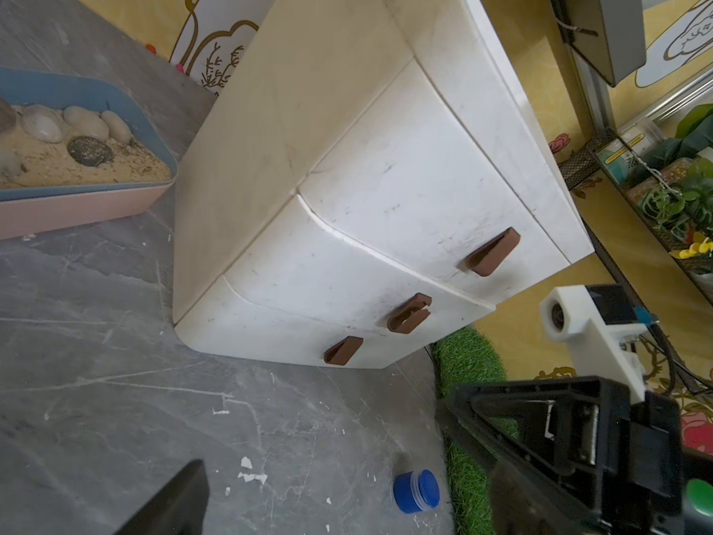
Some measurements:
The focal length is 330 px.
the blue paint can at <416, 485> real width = 4 cm
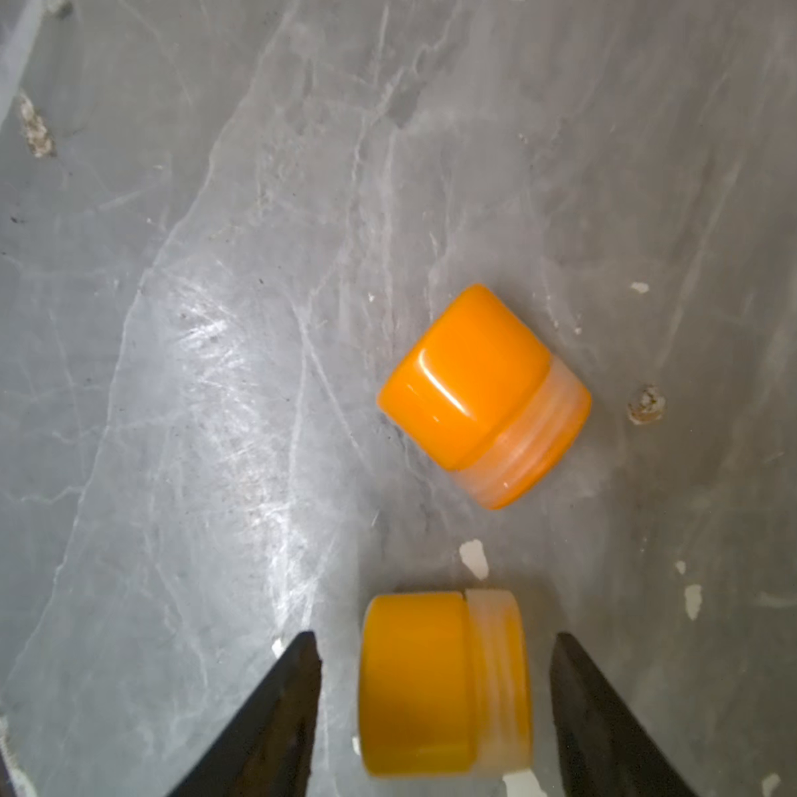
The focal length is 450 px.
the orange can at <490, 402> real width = 4 cm
